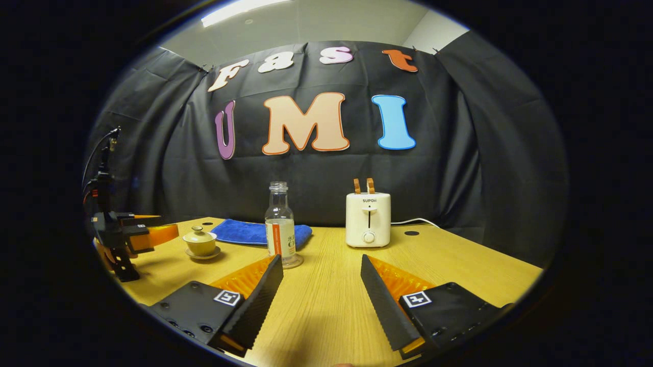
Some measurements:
- Can you tell how far pixel (350,119) is from the camera? Measure in cm.
- 63.8 cm
- Which is more close to camera, pixel (302,244) or pixel (461,216)?
- pixel (302,244)
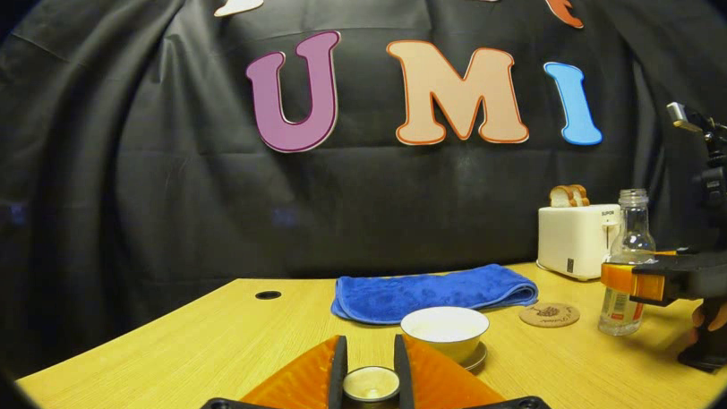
- Can you tell how far pixel (483,115) is from the camera? Measure in cm.
- 63.2 cm
- Which is more close to camera, pixel (278,172) or pixel (237,379)?
- pixel (237,379)
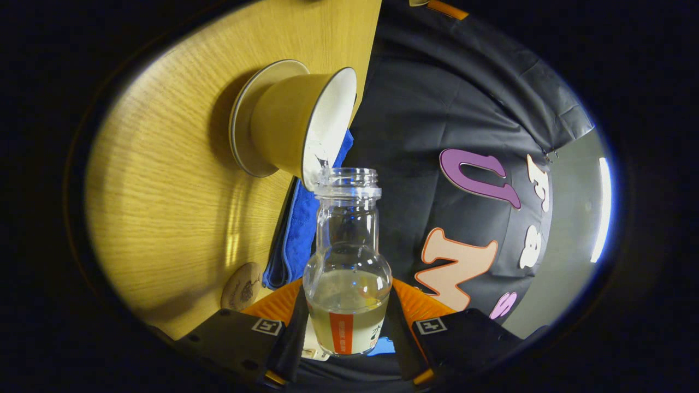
- Can you tell how far pixel (281,204) is from the camera? Measure in cm.
- 25.6 cm
- Which is more close to camera, pixel (413,102) or pixel (317,268)?
- pixel (317,268)
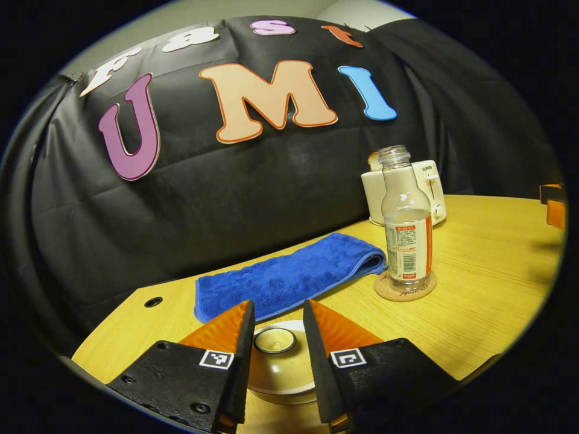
- Can you tell how far pixel (191,212) is from the camera? Measure in cm.
- 44.7 cm
- Which is more close to camera, pixel (192,155) or pixel (333,219)?
- pixel (192,155)
